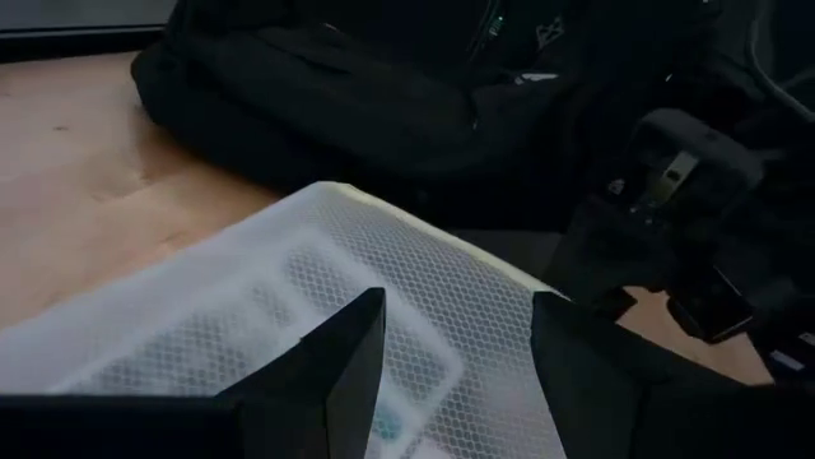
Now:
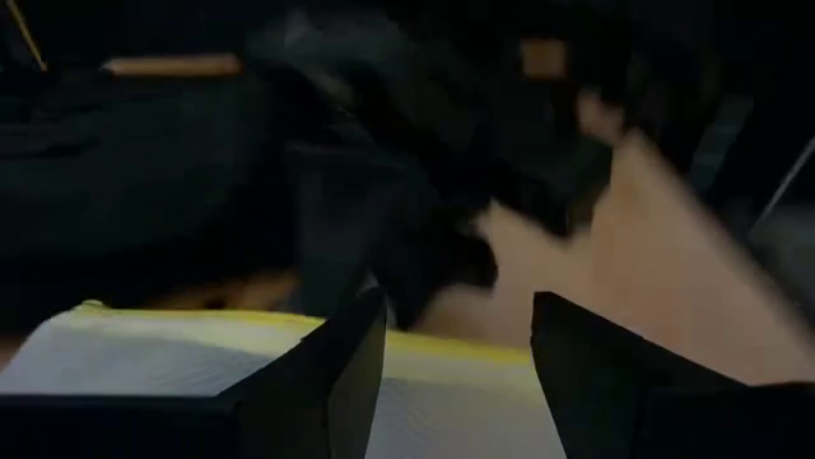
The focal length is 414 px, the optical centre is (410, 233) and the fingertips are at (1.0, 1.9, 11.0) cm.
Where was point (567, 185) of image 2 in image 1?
[760, 305]
